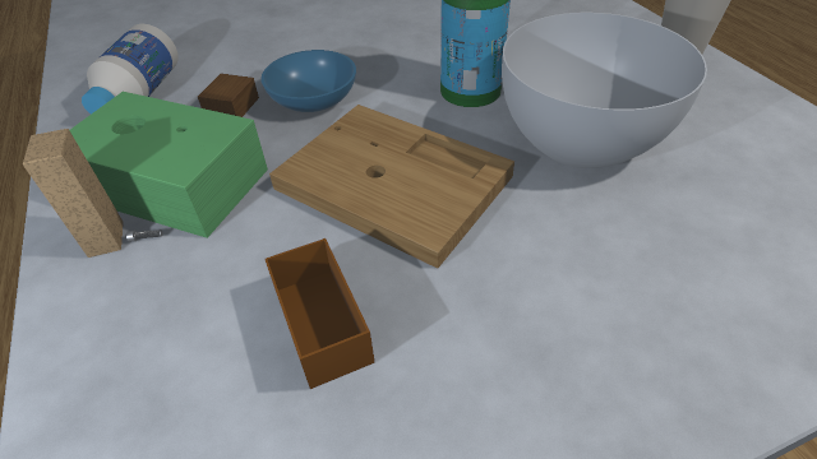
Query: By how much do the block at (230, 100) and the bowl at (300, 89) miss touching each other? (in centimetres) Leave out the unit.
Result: 1.3
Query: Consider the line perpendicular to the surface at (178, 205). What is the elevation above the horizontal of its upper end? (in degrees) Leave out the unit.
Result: 0
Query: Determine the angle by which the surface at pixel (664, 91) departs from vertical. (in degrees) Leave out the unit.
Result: 23
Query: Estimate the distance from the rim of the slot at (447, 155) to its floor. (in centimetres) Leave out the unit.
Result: 0.7
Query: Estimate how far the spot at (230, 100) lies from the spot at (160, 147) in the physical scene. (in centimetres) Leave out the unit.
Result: 12.3
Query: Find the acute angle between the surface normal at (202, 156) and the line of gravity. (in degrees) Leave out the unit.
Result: 0
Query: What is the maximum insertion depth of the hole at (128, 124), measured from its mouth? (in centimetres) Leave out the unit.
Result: 1.1
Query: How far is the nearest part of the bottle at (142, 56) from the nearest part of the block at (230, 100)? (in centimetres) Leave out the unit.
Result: 6.3
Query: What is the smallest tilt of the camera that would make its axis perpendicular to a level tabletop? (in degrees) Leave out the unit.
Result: 44
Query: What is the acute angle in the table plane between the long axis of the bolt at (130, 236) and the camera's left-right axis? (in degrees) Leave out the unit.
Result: 7
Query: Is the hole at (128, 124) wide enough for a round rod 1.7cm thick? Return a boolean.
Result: true
